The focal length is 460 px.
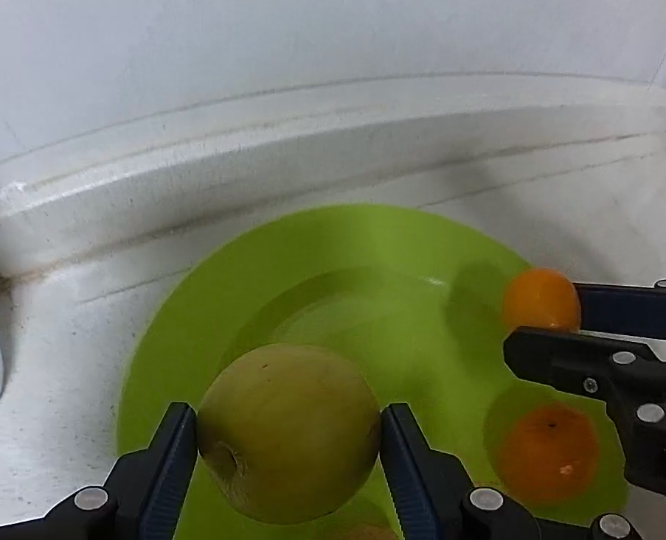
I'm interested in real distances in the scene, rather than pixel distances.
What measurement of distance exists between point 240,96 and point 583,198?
26.0 centimetres

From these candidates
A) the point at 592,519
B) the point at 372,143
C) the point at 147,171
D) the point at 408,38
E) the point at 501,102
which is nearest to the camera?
the point at 592,519

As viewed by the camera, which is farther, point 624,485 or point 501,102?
point 501,102

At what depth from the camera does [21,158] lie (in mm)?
167

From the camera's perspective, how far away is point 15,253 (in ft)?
0.609

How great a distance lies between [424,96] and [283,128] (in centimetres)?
9.3

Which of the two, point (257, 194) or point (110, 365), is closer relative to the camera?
point (110, 365)

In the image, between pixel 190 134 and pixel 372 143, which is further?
pixel 372 143

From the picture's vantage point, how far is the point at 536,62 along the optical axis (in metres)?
0.279

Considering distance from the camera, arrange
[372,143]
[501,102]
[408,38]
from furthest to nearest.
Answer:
[501,102] → [372,143] → [408,38]

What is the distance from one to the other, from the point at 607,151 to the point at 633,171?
0.107ft

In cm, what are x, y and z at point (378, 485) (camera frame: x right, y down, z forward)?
(1.9, 8.4, 16.3)

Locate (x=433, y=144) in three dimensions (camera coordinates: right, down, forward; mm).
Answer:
(65, -80, 278)

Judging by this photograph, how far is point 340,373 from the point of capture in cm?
11.1

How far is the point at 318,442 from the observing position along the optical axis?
9.9 cm

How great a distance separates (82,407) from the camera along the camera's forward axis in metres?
0.165

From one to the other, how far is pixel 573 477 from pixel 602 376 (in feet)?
0.197

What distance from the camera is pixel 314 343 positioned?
0.641ft

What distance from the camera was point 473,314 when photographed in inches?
8.48

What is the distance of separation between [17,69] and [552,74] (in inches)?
13.52

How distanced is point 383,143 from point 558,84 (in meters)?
0.174

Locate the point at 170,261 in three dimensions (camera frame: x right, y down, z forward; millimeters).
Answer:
(-82, -5, 219)

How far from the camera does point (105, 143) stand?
7.34 inches
